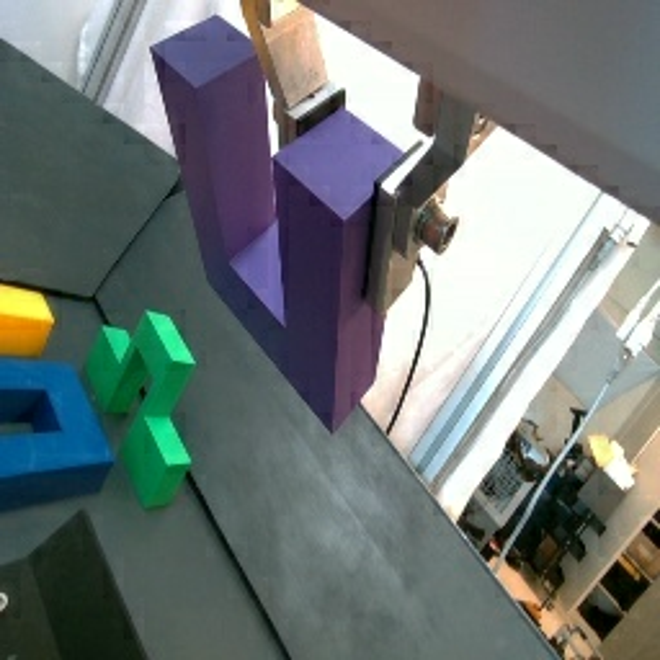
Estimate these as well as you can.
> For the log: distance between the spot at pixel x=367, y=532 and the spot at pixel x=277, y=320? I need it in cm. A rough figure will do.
around 32 centimetres
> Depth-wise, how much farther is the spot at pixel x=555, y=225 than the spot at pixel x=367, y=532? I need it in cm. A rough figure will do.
around 8 centimetres
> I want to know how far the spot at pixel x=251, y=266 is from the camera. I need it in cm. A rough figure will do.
around 18 centimetres
